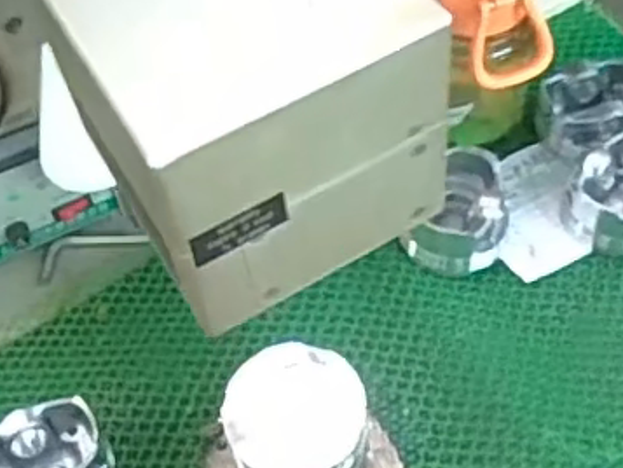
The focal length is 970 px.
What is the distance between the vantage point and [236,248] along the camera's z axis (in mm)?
295

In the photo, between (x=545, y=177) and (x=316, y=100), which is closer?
(x=316, y=100)

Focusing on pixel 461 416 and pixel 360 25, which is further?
pixel 461 416

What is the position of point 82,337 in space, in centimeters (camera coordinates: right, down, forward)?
(-16.1, 7.3, 68.2)

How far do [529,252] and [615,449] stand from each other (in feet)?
0.49

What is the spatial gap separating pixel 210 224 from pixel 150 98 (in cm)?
4.1

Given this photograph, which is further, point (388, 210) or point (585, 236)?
point (585, 236)

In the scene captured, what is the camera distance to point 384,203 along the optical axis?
32.4 centimetres

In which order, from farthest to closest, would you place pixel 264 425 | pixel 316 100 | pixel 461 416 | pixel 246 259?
1. pixel 461 416
2. pixel 264 425
3. pixel 246 259
4. pixel 316 100

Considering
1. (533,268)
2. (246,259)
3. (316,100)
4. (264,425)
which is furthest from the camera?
(533,268)

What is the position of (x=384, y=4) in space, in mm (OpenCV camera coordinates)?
(21, -66, 277)

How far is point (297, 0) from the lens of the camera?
0.930ft

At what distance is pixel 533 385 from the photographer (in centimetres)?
63.2

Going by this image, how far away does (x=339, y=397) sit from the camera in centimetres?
55.9

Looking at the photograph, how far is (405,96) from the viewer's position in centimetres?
28.8

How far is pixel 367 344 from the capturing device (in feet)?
2.13

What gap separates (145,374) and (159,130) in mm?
424

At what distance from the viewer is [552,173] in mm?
729

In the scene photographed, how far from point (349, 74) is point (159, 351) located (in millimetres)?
431

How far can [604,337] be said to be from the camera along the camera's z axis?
2.144 feet

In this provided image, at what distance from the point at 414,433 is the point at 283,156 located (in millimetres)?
375

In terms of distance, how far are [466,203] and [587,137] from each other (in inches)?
4.36

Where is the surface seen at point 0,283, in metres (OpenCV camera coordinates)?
(-0.236, 0.038, 0.735)
